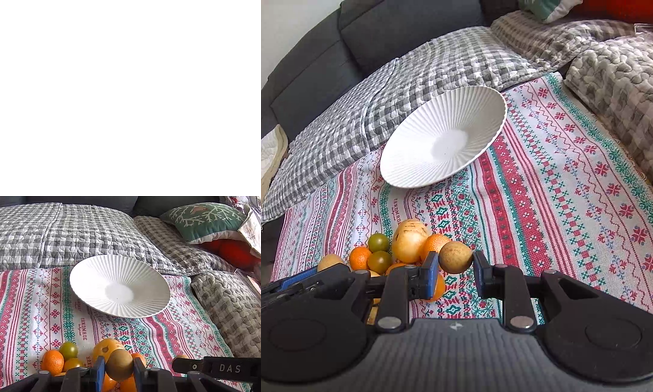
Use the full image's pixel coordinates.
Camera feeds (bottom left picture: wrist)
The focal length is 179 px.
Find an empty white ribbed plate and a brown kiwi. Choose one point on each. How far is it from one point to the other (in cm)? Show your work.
Empty white ribbed plate: at (100, 275), depth ≈ 39.5 cm
Brown kiwi: at (119, 366), depth ≈ 13.4 cm
Gap across the image ≈ 14.1 cm
Depth gap = 39.5 - 13.4 = 26.1 cm
Total distance = √(gap across the image² + depth gap²) = √(14.1² + 26.1²) = 29.7 cm
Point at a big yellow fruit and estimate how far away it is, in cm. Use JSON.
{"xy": [106, 347], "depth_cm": 25.3}
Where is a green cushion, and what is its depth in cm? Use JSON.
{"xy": [205, 220], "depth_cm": 48.7}
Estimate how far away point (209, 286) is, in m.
0.431
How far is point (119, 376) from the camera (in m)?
0.135
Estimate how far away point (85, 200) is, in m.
0.694
